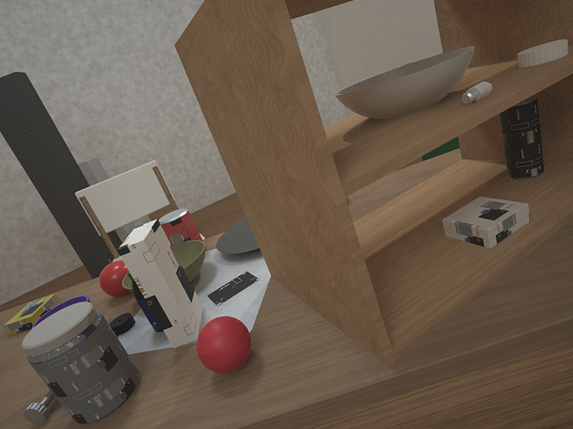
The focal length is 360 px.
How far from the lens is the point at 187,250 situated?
0.79 metres

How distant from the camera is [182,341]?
1.718 ft

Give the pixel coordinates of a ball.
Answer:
(223, 344)

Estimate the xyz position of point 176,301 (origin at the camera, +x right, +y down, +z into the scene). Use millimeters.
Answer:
(-156, 123, 502)

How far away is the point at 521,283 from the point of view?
1.345ft

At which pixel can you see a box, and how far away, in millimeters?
(486, 221), 478 millimeters

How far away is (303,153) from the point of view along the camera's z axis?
313mm

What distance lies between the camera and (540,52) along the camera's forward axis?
48.1 cm

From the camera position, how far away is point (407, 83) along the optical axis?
423 mm

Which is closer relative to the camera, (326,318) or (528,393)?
(326,318)

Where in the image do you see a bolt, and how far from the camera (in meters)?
(39, 410), 0.466 meters

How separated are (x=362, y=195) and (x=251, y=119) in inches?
19.93

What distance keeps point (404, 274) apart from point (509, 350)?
0.15 meters

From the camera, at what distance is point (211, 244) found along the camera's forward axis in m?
0.88

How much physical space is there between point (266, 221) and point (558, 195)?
43.3 centimetres

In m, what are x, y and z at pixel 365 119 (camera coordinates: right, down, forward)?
(0.124, -0.149, 0.557)

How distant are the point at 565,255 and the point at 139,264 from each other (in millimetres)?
535

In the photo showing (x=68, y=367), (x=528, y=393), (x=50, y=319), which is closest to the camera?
(x=68, y=367)

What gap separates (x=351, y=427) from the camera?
107.3 cm

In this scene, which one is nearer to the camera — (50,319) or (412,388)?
(412,388)
